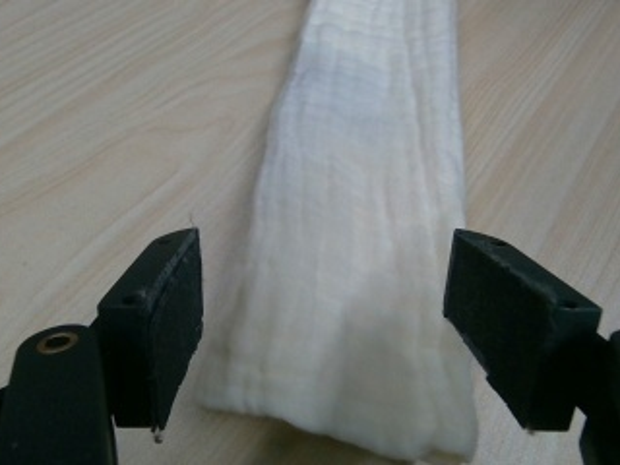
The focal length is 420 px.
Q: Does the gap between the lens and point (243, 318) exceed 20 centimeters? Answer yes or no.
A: no
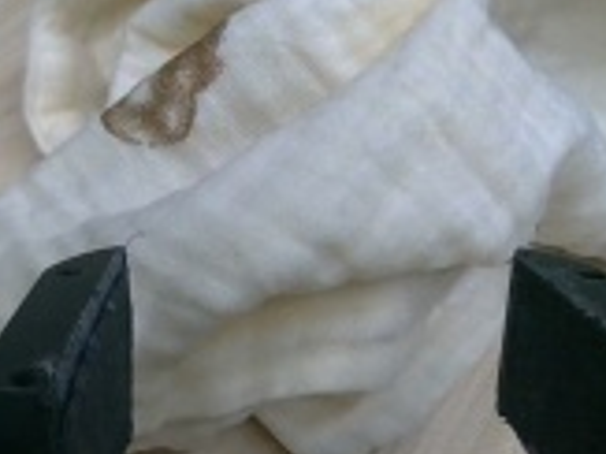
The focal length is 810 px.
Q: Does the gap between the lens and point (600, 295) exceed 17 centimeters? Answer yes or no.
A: no
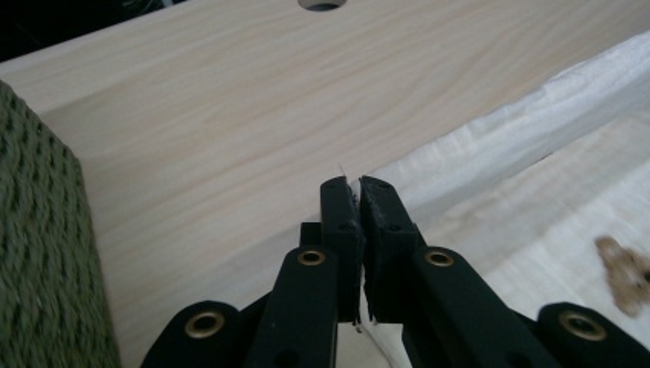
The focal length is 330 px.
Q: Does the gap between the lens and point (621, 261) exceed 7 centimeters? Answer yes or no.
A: yes
